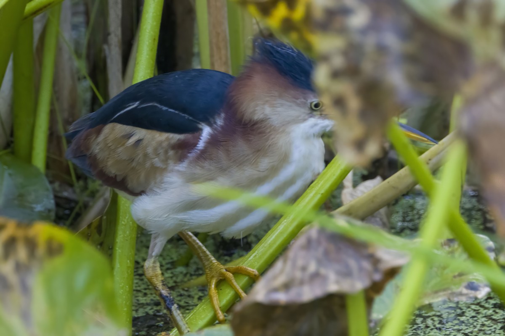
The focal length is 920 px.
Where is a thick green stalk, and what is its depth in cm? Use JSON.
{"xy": [454, 215], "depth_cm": 46.0}
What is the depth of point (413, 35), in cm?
43.6
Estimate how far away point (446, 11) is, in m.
0.429
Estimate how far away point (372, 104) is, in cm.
43.5
